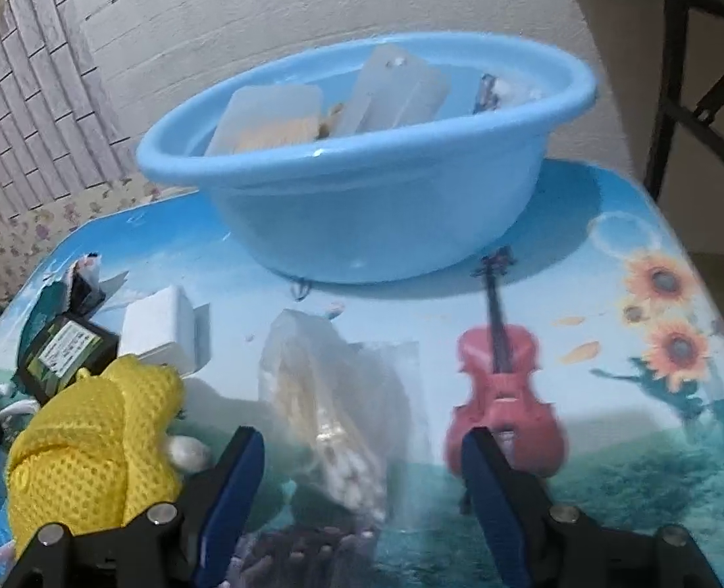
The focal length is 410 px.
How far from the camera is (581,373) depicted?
148 millimetres

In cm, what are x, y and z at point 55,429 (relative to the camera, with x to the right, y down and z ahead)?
(-9.7, 4.0, 9.5)

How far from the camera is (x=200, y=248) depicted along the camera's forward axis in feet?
0.91

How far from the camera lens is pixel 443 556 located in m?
0.11

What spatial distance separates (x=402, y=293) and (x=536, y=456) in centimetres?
10.3

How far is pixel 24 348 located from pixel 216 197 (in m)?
0.19

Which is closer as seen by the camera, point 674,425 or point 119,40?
point 674,425

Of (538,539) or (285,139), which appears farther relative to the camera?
(285,139)

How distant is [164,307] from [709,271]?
1.14 metres

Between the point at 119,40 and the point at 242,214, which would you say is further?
the point at 119,40

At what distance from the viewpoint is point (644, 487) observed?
0.350 ft

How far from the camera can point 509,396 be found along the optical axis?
0.487ft

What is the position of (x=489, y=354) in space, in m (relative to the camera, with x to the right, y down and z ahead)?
(0.054, 0.025, 0.165)

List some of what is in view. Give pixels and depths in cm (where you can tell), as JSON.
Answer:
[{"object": "blue basin", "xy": [367, 173]}, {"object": "yellow pouch", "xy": [93, 453], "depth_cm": 9.2}]

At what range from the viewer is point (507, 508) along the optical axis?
0.244ft

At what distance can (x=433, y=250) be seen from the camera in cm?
18.0

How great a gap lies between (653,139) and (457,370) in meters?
0.68

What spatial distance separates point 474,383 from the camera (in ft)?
0.51
